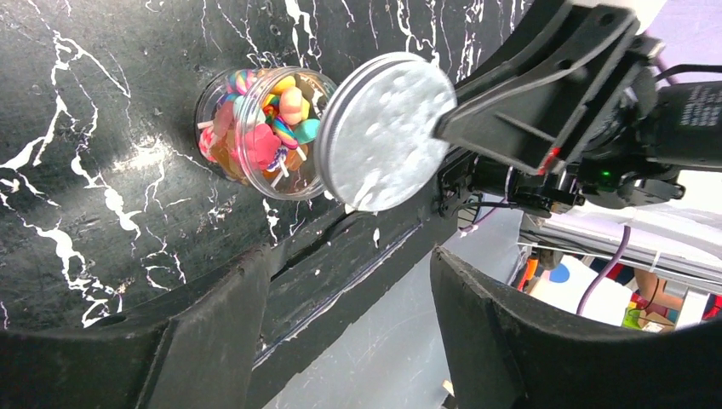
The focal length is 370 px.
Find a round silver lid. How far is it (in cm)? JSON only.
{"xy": [380, 153], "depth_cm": 18.6}
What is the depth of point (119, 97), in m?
0.204
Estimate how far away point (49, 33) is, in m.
0.176
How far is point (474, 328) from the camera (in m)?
0.093
